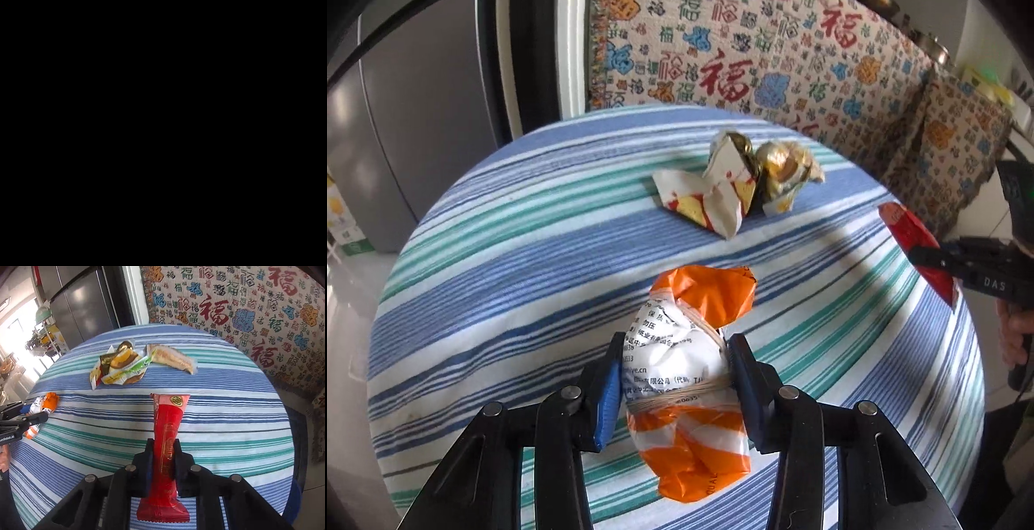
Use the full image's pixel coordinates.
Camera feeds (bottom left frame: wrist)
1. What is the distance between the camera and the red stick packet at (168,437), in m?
approximately 0.107m
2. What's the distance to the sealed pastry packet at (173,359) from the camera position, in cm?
approximately 21.0cm
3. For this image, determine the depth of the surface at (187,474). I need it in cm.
approximately 7.2cm
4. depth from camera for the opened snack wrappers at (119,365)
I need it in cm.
approximately 20.1cm
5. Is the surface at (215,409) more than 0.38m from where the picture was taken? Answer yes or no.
no
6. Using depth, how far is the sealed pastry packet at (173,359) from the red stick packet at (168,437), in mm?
approximately 141mm
